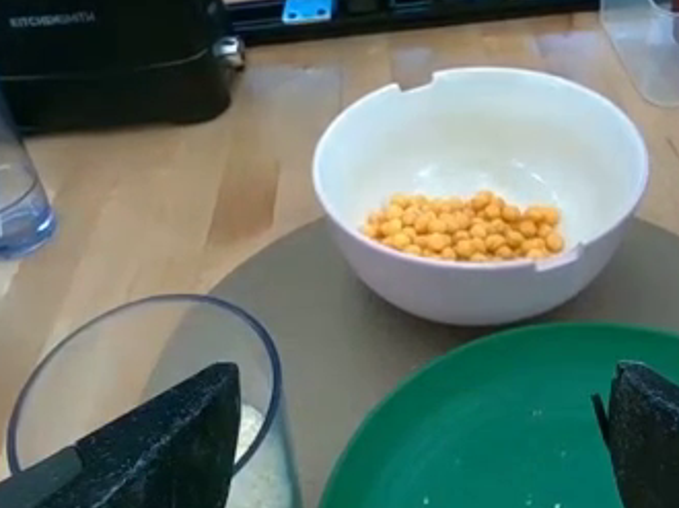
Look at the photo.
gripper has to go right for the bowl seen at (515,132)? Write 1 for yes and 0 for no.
1
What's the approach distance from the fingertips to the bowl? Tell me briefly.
About 34.4 centimetres.
